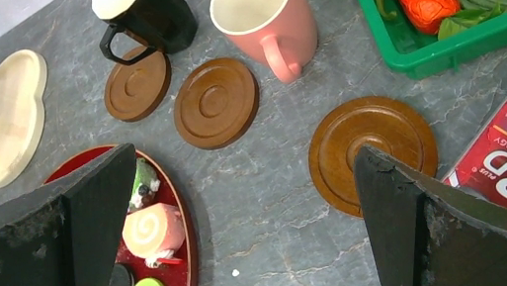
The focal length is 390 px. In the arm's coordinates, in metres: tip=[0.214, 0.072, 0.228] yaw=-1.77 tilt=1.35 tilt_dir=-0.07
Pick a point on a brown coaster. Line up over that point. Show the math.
Brown coaster: pixel (380, 122)
Spot straight below the gripper: (372, 225)
Error right in the picture ≈ 0.021 m
Error up in the picture ≈ 0.086 m
Picture right, in the arm's axes = (cos(yaw), sin(yaw)) = (cos(-1.77), sin(-1.77)) = (-0.198, -0.980)
Picture up, in the arm's axes = (-sin(yaw), cos(yaw)) = (0.980, -0.198)
Move = error right × picture right + error up × picture up = 0.021 × (-0.198, -0.980) + 0.086 × (0.980, -0.198) = (0.080, -0.038) m
Target = tip + move = (0.214, 0.072) + (0.080, -0.038) = (0.294, 0.034) m
Distance to move = √(0.080² + (-0.038)²) = 0.089 m
Lined up already (within 0.02 m)? 0.089 ≥ 0.02, so no
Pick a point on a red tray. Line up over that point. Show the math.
Red tray: pixel (178, 278)
Spot straight below the gripper: (372, 225)
Error right in the picture ≈ -0.195 m
Error up in the picture ≈ -0.037 m
Picture right, in the arm's axes = (cos(yaw), sin(yaw)) = (cos(-1.77), sin(-1.77)) = (-0.198, -0.980)
Picture up, in the arm's axes = (-sin(yaw), cos(yaw)) = (0.980, -0.198)
Move = error right × picture right + error up × picture up = -0.195 × (-0.198, -0.980) + (-0.037) × (0.980, -0.198) = (0.002, 0.198) m
Target = tip + move = (0.214, 0.072) + (0.002, 0.198) = (0.216, 0.270) m
Distance to move = √(0.002² + 0.198²) = 0.198 m
Lined up already (within 0.02 m)? 0.198 ≥ 0.02, so no
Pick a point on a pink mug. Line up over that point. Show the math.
Pink mug: pixel (260, 6)
Spot straight below the gripper: (372, 225)
Error right in the picture ≈ -0.067 m
Error up in the picture ≈ 0.211 m
Picture right, in the arm's axes = (cos(yaw), sin(yaw)) = (cos(-1.77), sin(-1.77)) = (-0.198, -0.980)
Picture up, in the arm's axes = (-sin(yaw), cos(yaw)) = (0.980, -0.198)
Move = error right × picture right + error up × picture up = -0.067 × (-0.198, -0.980) + 0.211 × (0.980, -0.198) = (0.220, 0.024) m
Target = tip + move = (0.214, 0.072) + (0.220, 0.024) = (0.434, 0.096) m
Distance to move = √(0.220² + 0.024²) = 0.221 m
Lined up already (within 0.02 m)? 0.221 ≥ 0.02, so no
